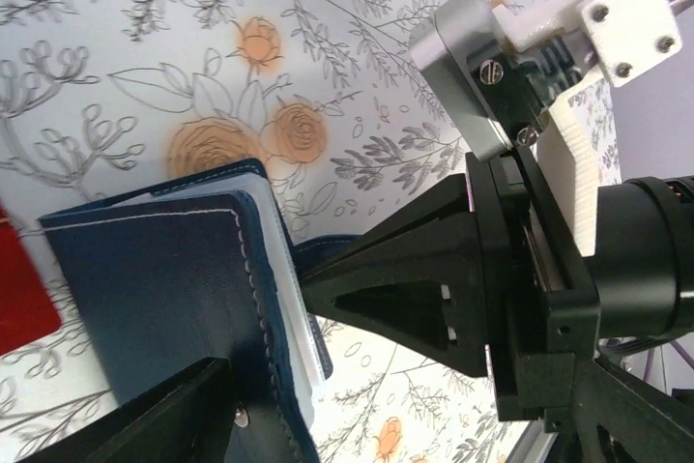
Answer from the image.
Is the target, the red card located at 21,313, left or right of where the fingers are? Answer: Left
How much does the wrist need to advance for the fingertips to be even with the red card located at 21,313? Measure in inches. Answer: About 0.9 inches
